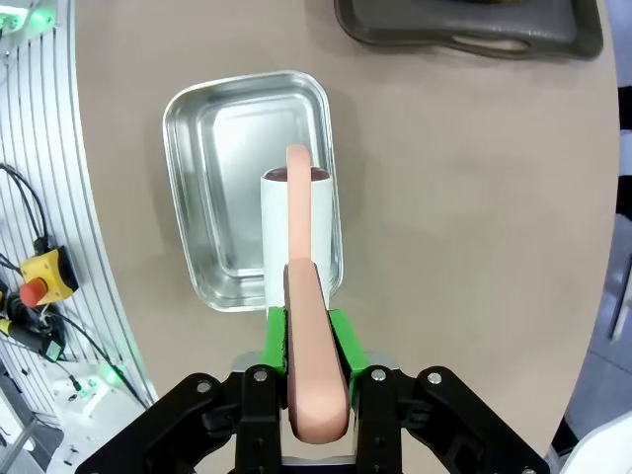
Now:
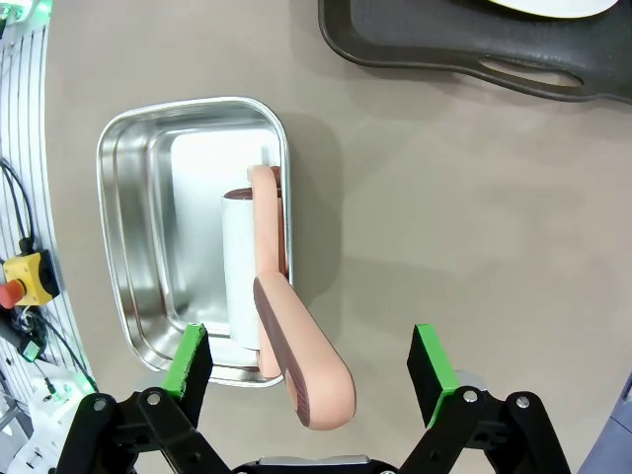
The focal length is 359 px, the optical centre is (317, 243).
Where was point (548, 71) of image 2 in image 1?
[502, 39]
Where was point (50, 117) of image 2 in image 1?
[87, 106]
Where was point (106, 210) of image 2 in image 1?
[173, 171]
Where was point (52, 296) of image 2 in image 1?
[72, 290]
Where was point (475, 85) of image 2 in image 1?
[449, 54]
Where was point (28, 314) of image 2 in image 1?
[46, 314]
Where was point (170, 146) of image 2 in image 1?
[214, 119]
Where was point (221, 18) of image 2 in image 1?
[248, 13]
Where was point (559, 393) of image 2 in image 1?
[548, 295]
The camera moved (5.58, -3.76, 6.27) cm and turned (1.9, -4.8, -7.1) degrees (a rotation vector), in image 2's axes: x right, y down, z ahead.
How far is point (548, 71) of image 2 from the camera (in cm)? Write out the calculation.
Same point in image 1: (502, 39)
Lens distortion: too large to triangulate
Depth by eye ≈ 20.2 cm
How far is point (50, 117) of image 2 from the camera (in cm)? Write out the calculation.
Same point in image 1: (87, 106)
Lens distortion: too large to triangulate
Depth by eye ≈ 24.9 cm
